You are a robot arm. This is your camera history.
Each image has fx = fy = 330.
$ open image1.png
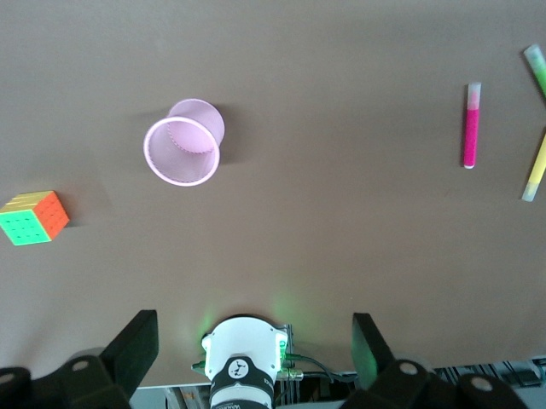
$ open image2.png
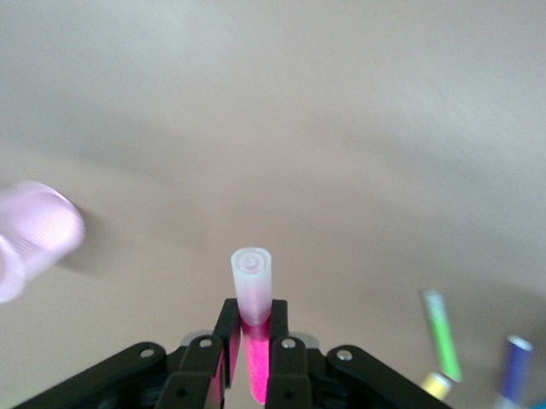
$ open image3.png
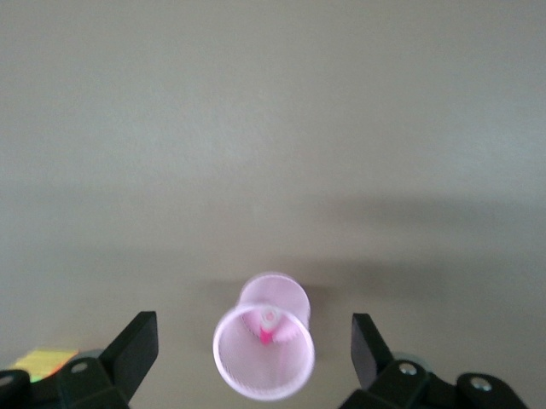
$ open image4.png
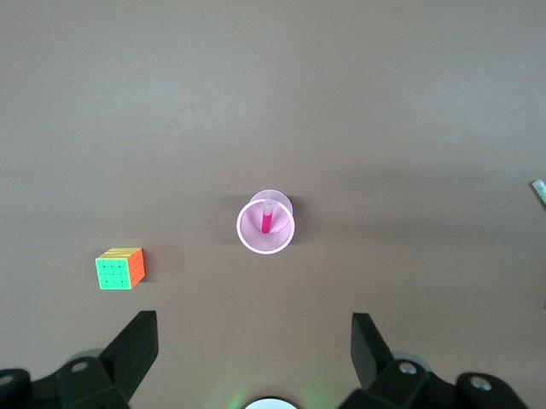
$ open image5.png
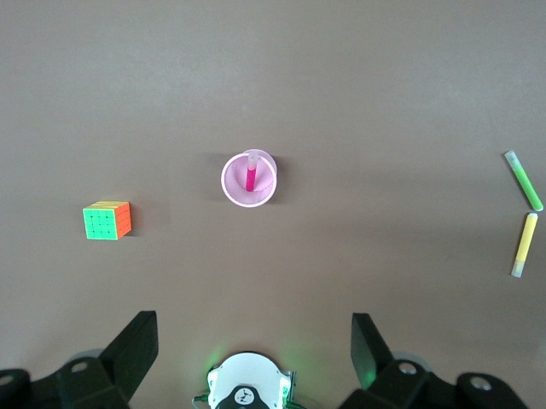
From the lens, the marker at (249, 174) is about 577 mm away.
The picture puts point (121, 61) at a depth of 593 mm.
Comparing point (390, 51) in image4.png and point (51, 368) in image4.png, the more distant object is point (51, 368) in image4.png.
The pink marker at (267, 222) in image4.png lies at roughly 563 mm from the camera.
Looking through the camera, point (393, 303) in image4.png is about 638 mm away.
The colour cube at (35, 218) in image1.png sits 492 mm from the camera.
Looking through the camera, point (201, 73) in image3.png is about 370 mm away.
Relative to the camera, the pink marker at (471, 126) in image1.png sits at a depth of 487 mm.
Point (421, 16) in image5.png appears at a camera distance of 551 mm.
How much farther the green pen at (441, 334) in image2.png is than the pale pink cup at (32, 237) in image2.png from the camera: 84 mm.
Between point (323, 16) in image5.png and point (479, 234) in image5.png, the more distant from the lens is point (479, 234) in image5.png.
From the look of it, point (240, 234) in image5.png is 668 mm from the camera.
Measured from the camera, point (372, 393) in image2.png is 93 mm away.
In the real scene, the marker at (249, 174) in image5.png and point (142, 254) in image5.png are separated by 302 mm, point to point.
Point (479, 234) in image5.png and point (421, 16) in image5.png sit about 416 mm from each other.
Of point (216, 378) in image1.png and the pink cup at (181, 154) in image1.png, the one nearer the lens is the pink cup at (181, 154) in image1.png.
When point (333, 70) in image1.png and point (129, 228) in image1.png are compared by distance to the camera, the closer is point (333, 70) in image1.png.
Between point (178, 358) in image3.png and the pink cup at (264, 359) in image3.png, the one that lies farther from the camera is point (178, 358) in image3.png.
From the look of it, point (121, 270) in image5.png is 703 mm from the camera.
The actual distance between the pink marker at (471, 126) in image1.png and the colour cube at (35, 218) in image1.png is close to 665 mm.
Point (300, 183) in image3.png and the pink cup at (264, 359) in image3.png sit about 193 mm from each other.
